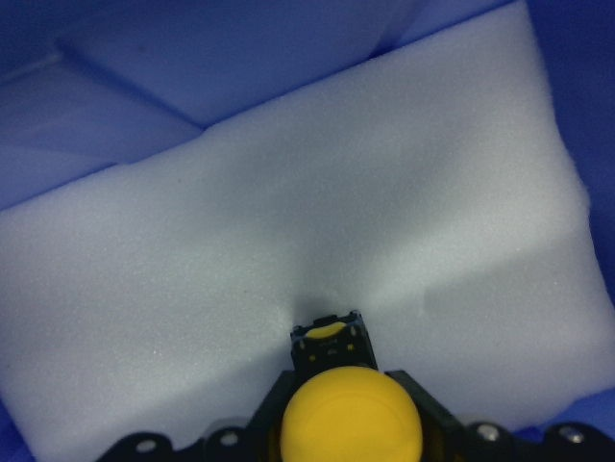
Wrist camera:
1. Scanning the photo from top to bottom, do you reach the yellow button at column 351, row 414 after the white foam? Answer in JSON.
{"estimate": "yes"}
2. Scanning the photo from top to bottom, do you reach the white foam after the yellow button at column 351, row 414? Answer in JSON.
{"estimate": "no"}
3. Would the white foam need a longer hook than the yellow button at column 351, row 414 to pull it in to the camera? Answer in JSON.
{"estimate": "yes"}
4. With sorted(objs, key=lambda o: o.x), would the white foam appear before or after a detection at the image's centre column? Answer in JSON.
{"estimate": "after"}
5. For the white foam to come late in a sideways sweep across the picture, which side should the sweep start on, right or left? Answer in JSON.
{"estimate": "left"}
